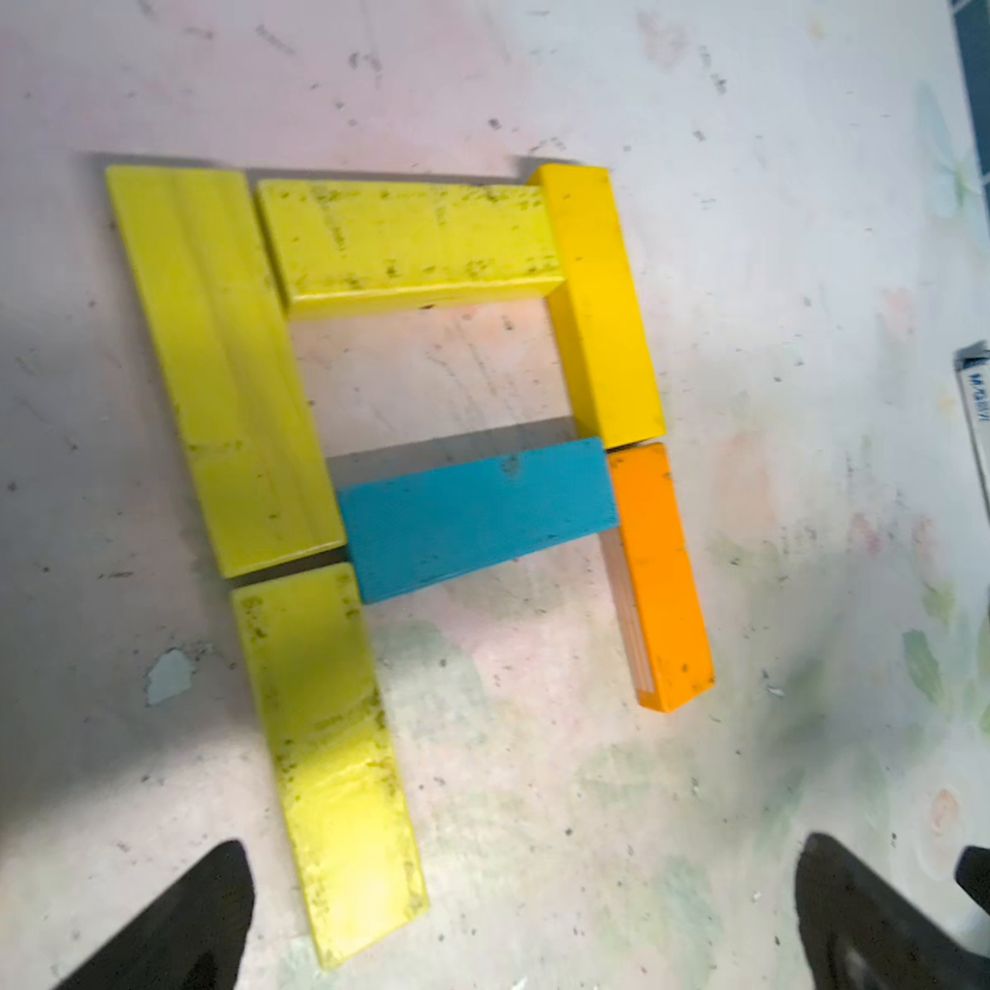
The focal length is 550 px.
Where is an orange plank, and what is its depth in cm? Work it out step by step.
Position in the image: (663, 576)
Endpoints: (612, 588), (691, 571)
Apparent size = √((691 - 612)² + (588 - 571)²) = 81 px
True size ≈ 3.1 cm
Distance = focal length × true size / apparent size = 550 × 3.1 / 81 = 21.0 cm
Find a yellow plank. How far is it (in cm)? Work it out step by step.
Position in the image: (341, 755)
Endpoints: (290, 576), (374, 943)
Apparent size = √((374 - 290)² + (943 - 576)²) = 376 px
True size ≈ 8.8 cm
Distance = focal length × true size / apparent size = 550 × 8.8 / 376 = 12.9 cm
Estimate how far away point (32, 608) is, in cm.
12.2
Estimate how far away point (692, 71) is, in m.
0.245
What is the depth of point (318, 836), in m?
0.135
